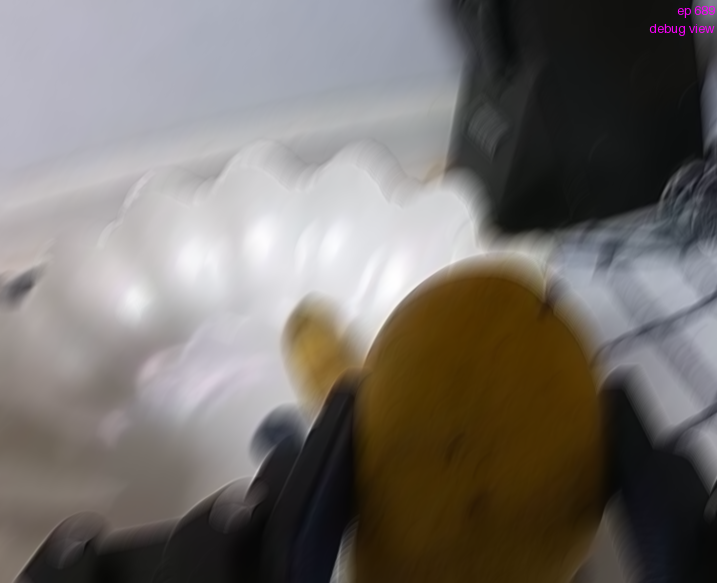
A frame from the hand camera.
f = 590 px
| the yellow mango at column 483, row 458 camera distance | 0.09 metres |
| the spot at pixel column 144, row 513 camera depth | 0.25 metres |
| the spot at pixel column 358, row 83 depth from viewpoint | 0.39 metres |
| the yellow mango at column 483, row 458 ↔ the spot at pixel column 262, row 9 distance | 0.33 metres |
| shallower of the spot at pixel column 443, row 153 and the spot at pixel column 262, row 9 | The spot at pixel column 262, row 9 |
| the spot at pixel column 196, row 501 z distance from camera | 0.25 metres |
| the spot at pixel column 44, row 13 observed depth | 0.30 metres |
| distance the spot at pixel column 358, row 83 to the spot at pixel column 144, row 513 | 0.30 metres |
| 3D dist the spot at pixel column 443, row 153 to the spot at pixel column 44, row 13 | 0.30 metres |
